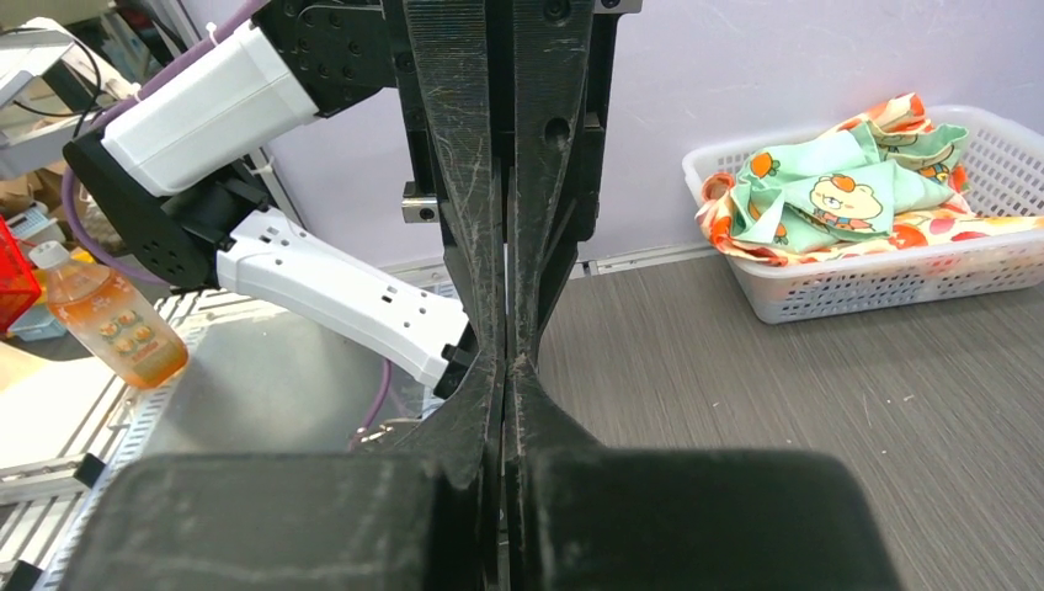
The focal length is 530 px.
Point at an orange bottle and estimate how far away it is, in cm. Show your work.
Location: (117, 325)
Edges: (56, 264), (170, 379)
Size in pixels = sqrt((170 - 56)^2 + (379 - 264)^2) = 162 px
Physical size: about 18.0 cm
Distance from the camera = focal length * physical size / size in pixels = 530 * 18.0 / 162 = 58.9 cm
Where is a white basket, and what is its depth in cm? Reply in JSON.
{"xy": [863, 289], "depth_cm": 52.0}
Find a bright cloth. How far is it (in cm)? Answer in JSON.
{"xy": [839, 192], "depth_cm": 56.4}
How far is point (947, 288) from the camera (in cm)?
52.6
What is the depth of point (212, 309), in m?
0.79
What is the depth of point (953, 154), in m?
0.61
